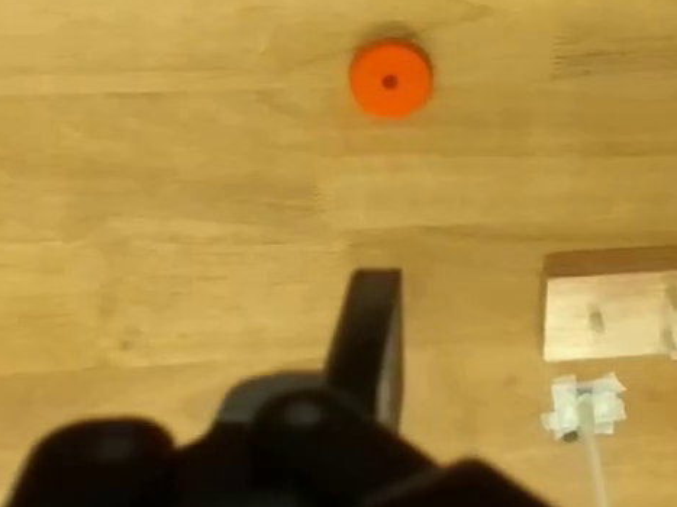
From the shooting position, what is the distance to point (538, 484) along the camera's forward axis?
63.2 cm

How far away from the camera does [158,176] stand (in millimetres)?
521

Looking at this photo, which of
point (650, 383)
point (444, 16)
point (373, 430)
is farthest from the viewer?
point (650, 383)

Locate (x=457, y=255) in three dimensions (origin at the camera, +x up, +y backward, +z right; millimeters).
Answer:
(-1, -548, 62)

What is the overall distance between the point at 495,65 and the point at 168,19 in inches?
5.89

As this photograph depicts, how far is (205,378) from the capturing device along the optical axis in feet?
1.91

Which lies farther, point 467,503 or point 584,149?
point 584,149

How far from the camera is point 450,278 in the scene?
555 millimetres

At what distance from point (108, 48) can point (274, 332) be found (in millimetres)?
171

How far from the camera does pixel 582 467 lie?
2.057ft

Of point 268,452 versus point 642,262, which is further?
point 642,262

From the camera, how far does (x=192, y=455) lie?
119mm

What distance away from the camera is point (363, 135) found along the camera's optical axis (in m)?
0.51

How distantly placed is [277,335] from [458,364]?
10.0 centimetres

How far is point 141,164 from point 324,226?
92 millimetres

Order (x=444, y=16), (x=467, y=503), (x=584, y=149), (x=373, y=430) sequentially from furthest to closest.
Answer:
1. (x=584, y=149)
2. (x=444, y=16)
3. (x=373, y=430)
4. (x=467, y=503)

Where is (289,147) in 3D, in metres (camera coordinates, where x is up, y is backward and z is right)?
(0.051, -0.515, -0.023)

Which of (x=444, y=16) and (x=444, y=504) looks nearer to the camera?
(x=444, y=504)

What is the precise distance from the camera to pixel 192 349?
574 millimetres

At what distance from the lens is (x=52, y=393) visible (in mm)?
585

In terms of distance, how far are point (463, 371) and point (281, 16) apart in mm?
223

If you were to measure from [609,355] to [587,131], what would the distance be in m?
0.14

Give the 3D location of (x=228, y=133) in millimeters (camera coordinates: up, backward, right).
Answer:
(57, -510, -51)
